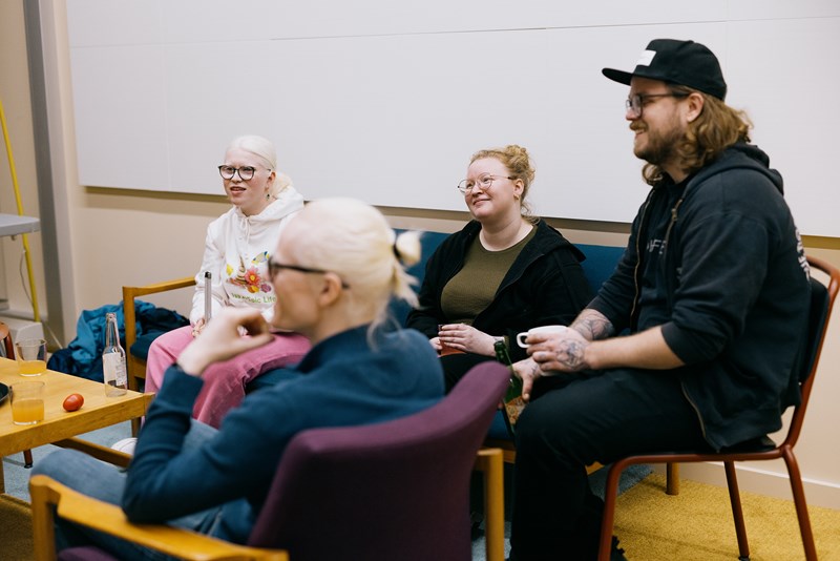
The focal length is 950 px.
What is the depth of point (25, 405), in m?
2.56
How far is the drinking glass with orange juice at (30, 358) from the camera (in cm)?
302.5
